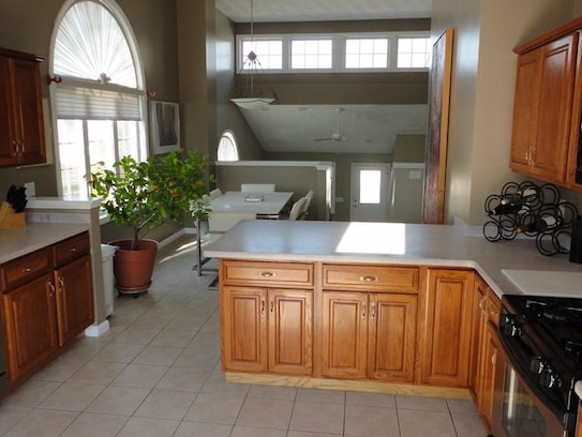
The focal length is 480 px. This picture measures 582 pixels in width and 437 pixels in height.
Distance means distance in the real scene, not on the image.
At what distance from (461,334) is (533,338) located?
959 millimetres

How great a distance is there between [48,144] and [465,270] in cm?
334

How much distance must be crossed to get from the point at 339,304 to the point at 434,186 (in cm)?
181

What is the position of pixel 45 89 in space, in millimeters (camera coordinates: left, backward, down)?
(2050, -3986, -1079)

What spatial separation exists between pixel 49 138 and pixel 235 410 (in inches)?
108

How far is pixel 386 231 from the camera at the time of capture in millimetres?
3297

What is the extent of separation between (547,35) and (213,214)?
11.3 ft

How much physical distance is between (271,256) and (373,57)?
7.46m

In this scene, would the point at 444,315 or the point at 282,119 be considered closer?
the point at 444,315

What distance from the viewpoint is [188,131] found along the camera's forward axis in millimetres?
7197

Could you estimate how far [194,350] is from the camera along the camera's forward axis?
11.4 ft

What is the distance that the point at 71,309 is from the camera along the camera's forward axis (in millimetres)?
3304

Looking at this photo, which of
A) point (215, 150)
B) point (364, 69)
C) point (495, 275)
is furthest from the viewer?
point (364, 69)

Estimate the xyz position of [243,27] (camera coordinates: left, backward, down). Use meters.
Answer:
(0.93, -9.36, -3.75)

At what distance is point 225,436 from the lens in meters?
2.51

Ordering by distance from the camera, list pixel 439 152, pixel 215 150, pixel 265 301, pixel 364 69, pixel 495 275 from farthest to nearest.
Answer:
pixel 364 69, pixel 215 150, pixel 439 152, pixel 265 301, pixel 495 275

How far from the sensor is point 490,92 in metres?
3.05

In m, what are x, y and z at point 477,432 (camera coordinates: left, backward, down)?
(-0.98, -2.55, 1.12)

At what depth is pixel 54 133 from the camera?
162 inches

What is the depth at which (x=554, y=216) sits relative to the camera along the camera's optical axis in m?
2.87

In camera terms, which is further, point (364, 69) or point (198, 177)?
point (364, 69)

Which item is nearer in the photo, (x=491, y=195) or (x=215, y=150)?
(x=491, y=195)

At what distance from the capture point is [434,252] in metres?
2.78
